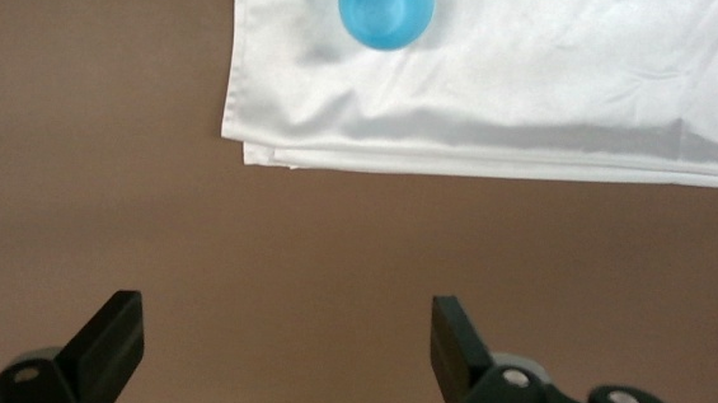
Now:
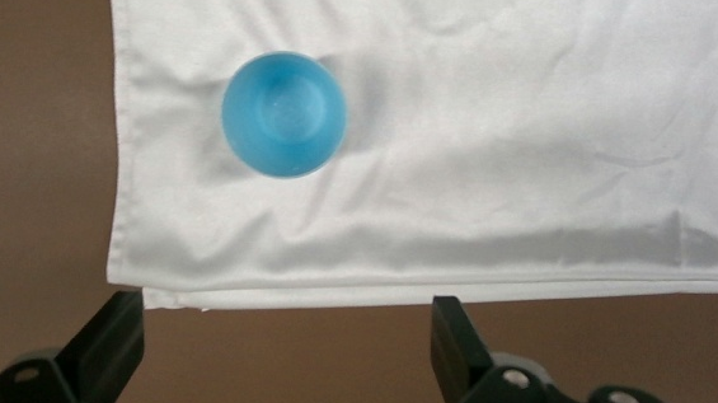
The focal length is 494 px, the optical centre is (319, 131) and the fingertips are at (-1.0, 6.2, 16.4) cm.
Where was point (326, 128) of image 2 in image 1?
[407, 24]
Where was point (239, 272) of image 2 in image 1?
[326, 136]
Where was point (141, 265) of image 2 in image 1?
[248, 124]
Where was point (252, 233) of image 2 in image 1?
[337, 106]
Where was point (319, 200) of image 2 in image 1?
[393, 85]
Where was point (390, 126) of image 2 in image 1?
[455, 30]
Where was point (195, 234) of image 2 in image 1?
[291, 104]
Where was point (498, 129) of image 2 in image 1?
[543, 39]
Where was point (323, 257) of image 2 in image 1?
[393, 130]
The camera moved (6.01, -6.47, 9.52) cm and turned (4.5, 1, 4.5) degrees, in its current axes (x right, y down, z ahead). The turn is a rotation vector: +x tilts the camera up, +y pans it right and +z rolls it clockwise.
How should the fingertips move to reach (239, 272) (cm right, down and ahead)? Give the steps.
In image 1: (326, 136)
Lens distortion: small
Without the rotation = (326, 136) rotated by (-4.5, -1, -4.5) degrees = (319, 175)
Shift in y = 175 - 272 = -97 px
Pixels from centre = 175 - 131 = 44 px
Depth = (focal length · move down - pixels from centre · move ahead) / shift = (494 · (-6.47) - 44 · 9.52) / (-97) = (-3196.18 - 418.88) / (-97) = -3615.06 / (-97) = 37.3 cm
Right of the camera = (x - centre x) · depth / focal length = (239 - 319) · 37.3 / 494 = -6.0 cm
Down from the camera = (y - centre y) · depth / focal length = (272 - 131) · 37.3 / 494 = 10.6 cm
Offset = (right, down, depth) - fingertips = (-6.0, 10.6, 37.3) - (-1.0, 6.2, 16.4) = (-5.0, 4.4, 20.9) cm
Between the fingers? no
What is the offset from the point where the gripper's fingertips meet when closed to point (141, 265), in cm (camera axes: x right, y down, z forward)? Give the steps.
In image 1: (248, 124)
Lens distortion: small
Without the rotation = (248, 124) rotated by (-4.5, -1, -4.5) degrees = (240, 169)
Shift in x = 240 - 141 = 99 px
Pixels from centre = 240 - 319 = -79 px
Depth = (focal length · move right - pixels from centre · move ahead) / shift = (494 · 6.01 - (-79) · 9.52) / 99 = (2968.94 - (-752.08)) / 99 = 3721.02 / 99 = 37.6 cm
Right of the camera = (x - centre x) · depth / focal length = (141 - 319) · 37.6 / 494 = -13.5 cm
Down from the camera = (y - centre y) · depth / focal length = (265 - 131) · 37.6 / 494 = 10.2 cm
Offset = (right, down, depth) - fingertips = (-13.5, 10.2, 37.6) - (-1.0, 6.2, 16.4) = (-12.5, 4.0, 21.2) cm
Between the fingers? no
